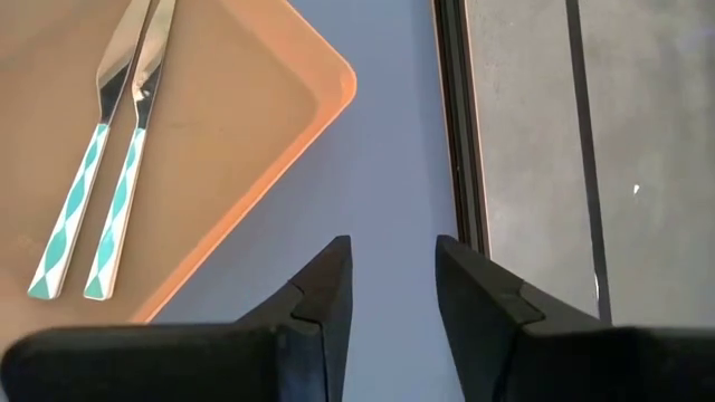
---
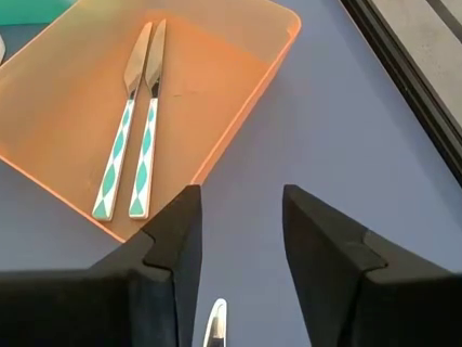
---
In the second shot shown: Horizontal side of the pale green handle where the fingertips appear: right
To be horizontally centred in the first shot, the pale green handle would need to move right.
